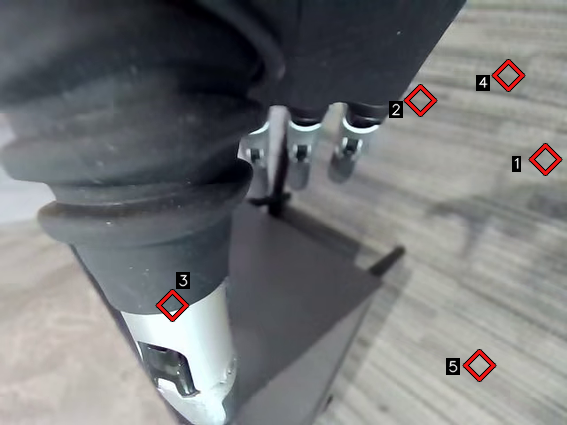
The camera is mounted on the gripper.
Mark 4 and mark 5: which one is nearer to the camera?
mark 4

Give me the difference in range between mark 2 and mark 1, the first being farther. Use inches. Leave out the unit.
4.6

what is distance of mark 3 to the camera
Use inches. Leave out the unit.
2.6

